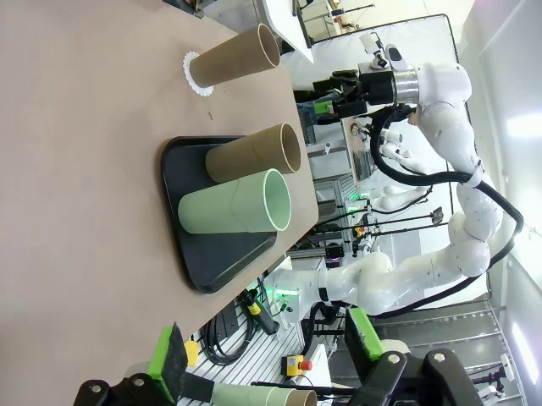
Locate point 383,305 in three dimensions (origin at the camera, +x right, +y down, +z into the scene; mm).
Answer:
(322, 283, 819)

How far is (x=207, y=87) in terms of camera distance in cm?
56.6

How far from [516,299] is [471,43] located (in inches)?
116.56

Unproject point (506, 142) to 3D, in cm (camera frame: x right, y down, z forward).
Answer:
(252.0, -70.2, 257.6)

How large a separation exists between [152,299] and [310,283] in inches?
25.08

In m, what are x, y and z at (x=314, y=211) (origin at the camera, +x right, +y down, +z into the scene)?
(0.151, 0.011, 1.067)

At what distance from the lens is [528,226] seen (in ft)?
7.750

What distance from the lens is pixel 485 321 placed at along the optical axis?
3015mm

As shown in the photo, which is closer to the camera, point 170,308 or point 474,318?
point 170,308

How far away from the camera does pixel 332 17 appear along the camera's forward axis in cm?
250.2

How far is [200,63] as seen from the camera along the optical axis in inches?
20.31

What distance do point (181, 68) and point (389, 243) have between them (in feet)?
7.022

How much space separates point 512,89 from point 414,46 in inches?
45.67

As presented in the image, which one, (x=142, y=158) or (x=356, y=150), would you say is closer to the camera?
(x=142, y=158)

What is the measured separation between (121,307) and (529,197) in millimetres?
3378

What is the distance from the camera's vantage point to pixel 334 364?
3.177 metres

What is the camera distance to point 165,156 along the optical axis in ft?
1.431

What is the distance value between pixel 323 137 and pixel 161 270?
84.78 inches

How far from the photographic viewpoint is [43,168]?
0.868 feet

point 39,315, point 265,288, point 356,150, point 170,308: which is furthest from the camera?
point 356,150

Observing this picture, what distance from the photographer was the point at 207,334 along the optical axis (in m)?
0.679

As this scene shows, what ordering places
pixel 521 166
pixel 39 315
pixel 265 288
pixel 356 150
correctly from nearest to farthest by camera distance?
1. pixel 39 315
2. pixel 265 288
3. pixel 356 150
4. pixel 521 166

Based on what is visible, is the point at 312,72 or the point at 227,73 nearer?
the point at 227,73
